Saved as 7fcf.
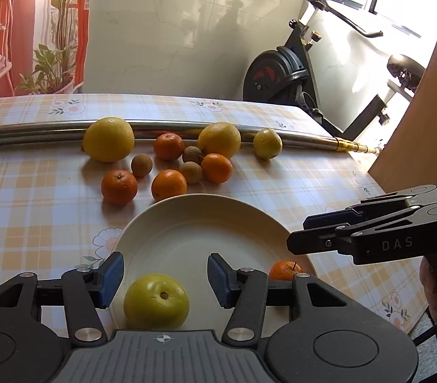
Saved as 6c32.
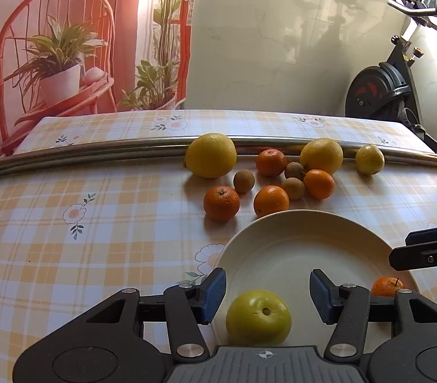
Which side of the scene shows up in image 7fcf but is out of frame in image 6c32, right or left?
right
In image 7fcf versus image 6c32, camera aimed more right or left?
right
